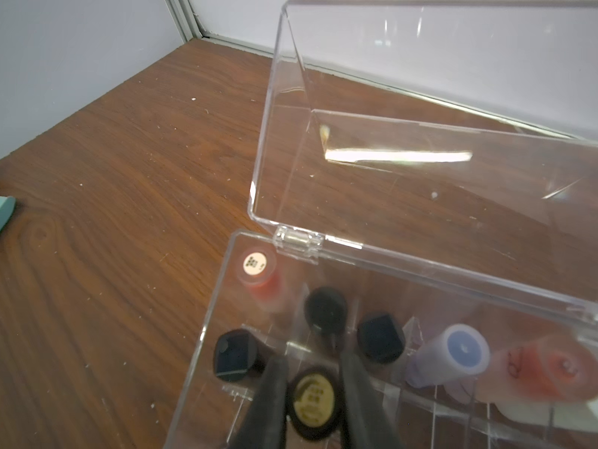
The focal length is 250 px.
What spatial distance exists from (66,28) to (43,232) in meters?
0.313

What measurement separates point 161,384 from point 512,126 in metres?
0.426

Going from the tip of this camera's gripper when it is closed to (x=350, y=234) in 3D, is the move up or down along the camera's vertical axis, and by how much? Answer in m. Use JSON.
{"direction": "up", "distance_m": 0.042}

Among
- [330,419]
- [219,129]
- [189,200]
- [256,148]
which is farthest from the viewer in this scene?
[219,129]

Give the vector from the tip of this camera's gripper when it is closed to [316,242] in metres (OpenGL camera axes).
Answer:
(0.007, 0.042, -0.028)

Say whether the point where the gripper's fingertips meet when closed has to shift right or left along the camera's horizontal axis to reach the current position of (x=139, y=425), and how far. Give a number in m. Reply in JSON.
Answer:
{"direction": "left", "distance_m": 0.110}

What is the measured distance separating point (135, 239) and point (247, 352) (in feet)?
0.687

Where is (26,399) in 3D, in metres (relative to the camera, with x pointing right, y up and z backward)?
(-0.201, -0.119, -0.187)

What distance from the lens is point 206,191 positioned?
0.937ft

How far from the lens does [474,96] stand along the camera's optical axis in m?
0.311

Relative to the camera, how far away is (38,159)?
0.352 m

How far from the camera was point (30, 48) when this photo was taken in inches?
14.20

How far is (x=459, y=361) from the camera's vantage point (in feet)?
0.326

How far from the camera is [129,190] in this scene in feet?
0.981

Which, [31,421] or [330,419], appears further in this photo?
[31,421]

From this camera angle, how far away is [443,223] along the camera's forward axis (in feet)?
0.753

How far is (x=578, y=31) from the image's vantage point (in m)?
0.227

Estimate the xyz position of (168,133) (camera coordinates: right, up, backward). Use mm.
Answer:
(-185, 122, -358)

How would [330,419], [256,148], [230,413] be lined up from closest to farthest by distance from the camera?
[330,419]
[230,413]
[256,148]

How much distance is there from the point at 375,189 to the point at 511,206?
12.4cm

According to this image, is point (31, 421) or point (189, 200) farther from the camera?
point (189, 200)

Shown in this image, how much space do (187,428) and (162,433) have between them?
17 mm

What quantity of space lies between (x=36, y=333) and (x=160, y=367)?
0.395 feet

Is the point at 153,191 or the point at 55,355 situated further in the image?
the point at 153,191

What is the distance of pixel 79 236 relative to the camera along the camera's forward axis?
26.8 centimetres

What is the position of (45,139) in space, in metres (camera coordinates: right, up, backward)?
(-0.381, 0.120, -0.380)

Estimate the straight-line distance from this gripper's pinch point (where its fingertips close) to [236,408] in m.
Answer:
0.109
